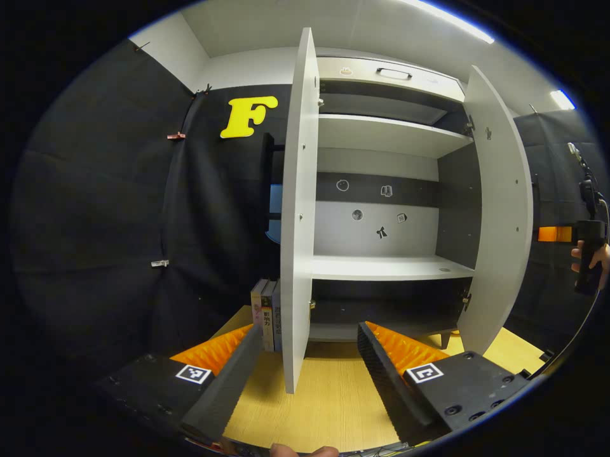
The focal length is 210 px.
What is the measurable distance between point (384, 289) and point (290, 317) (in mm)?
590

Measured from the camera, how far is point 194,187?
0.860 meters

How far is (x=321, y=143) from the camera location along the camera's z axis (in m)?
0.668

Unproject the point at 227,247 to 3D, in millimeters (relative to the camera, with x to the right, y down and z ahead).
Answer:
(-370, 103, 911)

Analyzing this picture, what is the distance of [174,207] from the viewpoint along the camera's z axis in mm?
824

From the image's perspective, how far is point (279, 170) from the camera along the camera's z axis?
88.4cm

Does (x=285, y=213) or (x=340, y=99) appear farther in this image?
(x=340, y=99)

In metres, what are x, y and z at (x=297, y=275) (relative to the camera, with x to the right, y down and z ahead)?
(-0.010, 0.065, 0.238)

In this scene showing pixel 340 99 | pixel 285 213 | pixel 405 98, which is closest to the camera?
pixel 285 213

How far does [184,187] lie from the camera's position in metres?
0.844

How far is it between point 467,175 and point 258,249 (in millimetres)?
907

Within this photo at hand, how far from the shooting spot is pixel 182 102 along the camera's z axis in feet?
2.387

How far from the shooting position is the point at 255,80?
33.66 inches

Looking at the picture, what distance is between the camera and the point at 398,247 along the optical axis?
72.3 centimetres

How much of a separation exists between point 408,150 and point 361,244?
0.446 metres

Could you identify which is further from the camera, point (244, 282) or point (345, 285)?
point (244, 282)

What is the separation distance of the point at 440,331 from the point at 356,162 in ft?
2.372

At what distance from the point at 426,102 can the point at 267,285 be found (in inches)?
35.50

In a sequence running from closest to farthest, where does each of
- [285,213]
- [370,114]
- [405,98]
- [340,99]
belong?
[285,213] < [405,98] < [340,99] < [370,114]

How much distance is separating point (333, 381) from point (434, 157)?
3.111 feet

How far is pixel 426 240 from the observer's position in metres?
0.711

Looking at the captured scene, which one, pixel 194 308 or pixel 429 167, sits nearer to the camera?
pixel 429 167

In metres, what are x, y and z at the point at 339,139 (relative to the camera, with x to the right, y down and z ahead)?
(0.115, -0.341, 0.616)
